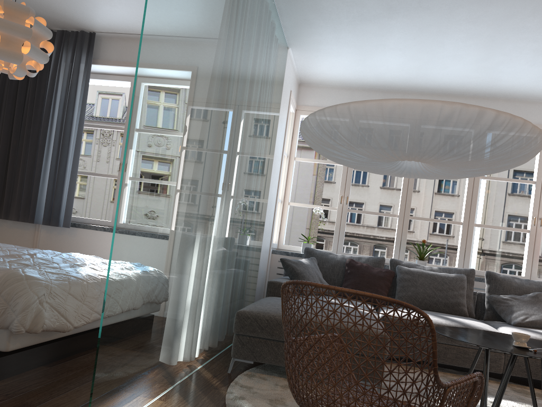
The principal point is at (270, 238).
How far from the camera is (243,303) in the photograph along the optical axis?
404 centimetres

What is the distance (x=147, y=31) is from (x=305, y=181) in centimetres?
6194

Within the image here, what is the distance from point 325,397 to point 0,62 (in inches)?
135

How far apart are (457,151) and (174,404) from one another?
197 cm

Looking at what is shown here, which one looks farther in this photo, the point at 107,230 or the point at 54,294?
the point at 107,230

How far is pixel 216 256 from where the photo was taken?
3067 millimetres

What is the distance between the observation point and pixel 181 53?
2.11m

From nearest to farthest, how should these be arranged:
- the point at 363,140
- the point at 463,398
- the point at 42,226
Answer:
1. the point at 463,398
2. the point at 363,140
3. the point at 42,226

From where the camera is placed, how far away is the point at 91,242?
485cm

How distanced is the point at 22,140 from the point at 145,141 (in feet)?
12.2

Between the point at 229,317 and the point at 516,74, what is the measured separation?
3.58 metres

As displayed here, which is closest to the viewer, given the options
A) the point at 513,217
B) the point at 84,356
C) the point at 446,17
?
the point at 84,356

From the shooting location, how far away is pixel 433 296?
433 cm

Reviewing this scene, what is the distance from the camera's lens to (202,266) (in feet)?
9.17

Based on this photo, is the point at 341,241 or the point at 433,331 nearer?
the point at 433,331

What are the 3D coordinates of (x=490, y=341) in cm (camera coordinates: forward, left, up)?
(260, -122, -57)

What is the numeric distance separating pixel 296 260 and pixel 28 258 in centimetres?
240

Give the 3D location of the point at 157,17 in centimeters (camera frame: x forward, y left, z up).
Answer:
(184, 45, 87)

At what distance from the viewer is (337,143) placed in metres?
2.78

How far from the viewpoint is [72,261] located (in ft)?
10.3

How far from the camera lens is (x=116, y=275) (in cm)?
178

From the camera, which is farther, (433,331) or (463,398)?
(463,398)

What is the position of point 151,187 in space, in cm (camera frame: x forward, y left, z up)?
(198, 50, 21)
